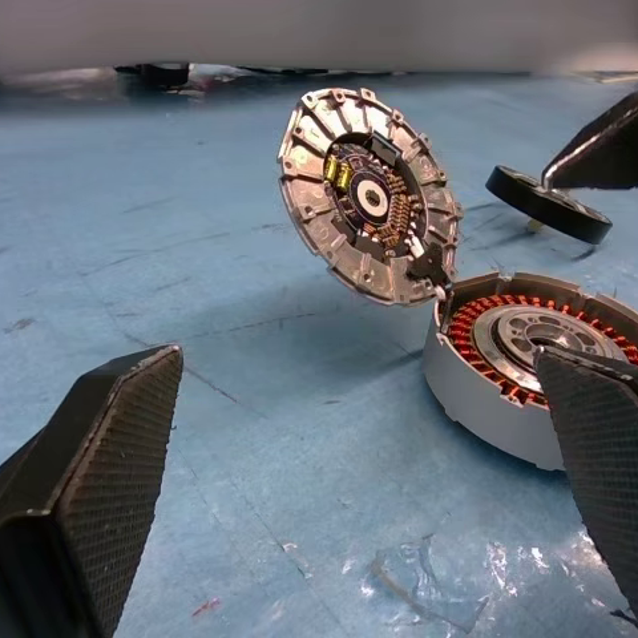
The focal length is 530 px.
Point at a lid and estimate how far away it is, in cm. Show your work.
Position in the image: (372, 206)
Opposite edges: (317, 90), (419, 302)
Apparent span = sqrt((419 - 317)**2 + (302 - 90)**2) = 235 px
Actual span ~ 9.2 cm
Depth = focal length * actual span / apparent span = 530 * 9.2 / 235 = 20.7 cm
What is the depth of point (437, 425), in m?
0.199
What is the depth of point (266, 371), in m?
0.213
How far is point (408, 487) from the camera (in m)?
0.175
